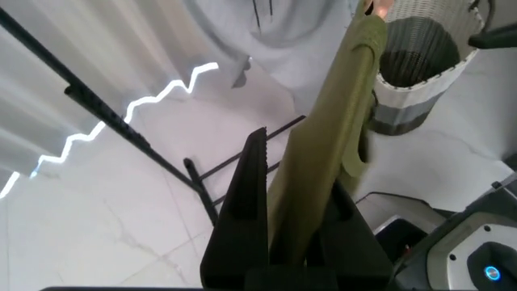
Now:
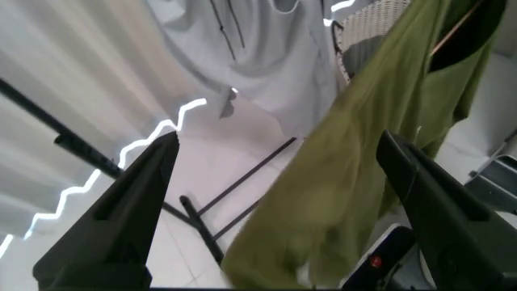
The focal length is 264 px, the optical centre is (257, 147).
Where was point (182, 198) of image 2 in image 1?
[186, 160]
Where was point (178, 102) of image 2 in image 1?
[192, 63]
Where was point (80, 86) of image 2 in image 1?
[92, 32]
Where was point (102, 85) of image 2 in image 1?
[114, 34]
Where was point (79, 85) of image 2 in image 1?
[91, 31]
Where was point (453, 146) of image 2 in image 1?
[466, 144]
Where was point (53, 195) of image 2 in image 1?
[59, 139]
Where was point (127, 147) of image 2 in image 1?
[135, 102]
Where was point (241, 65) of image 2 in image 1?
[265, 33]
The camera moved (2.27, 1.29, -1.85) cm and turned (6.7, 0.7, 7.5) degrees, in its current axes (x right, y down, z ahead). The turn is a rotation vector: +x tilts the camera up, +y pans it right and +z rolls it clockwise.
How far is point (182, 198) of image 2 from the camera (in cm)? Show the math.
Match in image 1: (186, 160)
Lens distortion: small
With the camera's turn undone = (186, 160) rotated by (-6.7, -0.7, -7.5) degrees = (186, 201)
Disparity in x = 186 - 182 = 4 px, too small to triangulate
Depth by eye ≈ 126.0 cm
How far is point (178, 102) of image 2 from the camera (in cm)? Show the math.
Match in image 1: (192, 63)
Lens distortion: small
With the camera's turn undone = (192, 63) rotated by (-6.7, -0.7, -7.5) degrees = (182, 105)
Disparity in x = 182 - 178 = 4 px, too small to triangulate
Depth by eye ≈ 153.8 cm
